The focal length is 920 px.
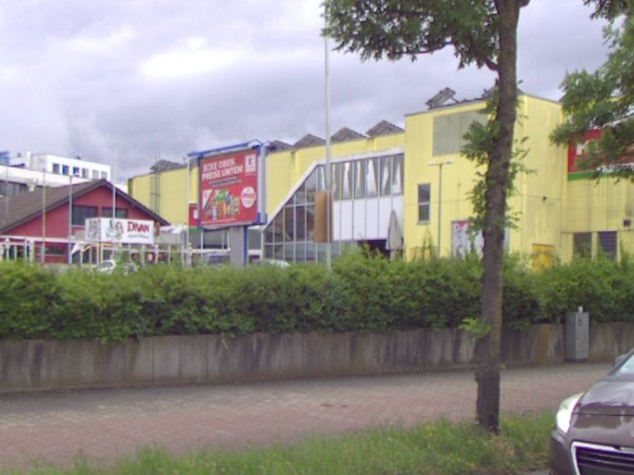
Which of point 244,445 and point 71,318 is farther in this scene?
point 71,318

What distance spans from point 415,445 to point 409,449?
0.30m

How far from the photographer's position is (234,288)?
14208 mm

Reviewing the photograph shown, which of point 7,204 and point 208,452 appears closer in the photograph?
point 208,452

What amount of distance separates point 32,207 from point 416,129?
26.2 meters

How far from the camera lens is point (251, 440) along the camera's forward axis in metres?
7.71

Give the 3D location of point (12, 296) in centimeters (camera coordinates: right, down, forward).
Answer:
(-392, 73, 1155)

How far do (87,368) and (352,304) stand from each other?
5244 mm

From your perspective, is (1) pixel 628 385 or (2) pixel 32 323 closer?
(1) pixel 628 385

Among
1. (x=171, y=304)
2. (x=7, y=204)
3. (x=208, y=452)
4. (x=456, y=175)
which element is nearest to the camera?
(x=208, y=452)

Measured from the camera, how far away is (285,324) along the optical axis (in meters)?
14.8

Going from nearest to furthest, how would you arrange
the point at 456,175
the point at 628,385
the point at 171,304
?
the point at 628,385 < the point at 171,304 < the point at 456,175

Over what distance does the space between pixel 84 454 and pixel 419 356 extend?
33.0 ft

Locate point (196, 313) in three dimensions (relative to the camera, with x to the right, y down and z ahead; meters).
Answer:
(-1.86, 1.12, 14.00)

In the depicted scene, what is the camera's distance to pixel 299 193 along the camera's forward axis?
205 ft

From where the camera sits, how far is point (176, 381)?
13.3 metres

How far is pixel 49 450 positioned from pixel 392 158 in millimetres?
48864

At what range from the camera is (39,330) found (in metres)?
11.8

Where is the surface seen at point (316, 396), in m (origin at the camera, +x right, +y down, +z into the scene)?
(-0.02, 2.09, 12.46)

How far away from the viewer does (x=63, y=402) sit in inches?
422

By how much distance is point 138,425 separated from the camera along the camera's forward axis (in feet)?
30.9

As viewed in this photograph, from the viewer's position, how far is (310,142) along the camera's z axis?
231 feet

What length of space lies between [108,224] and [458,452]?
5354cm
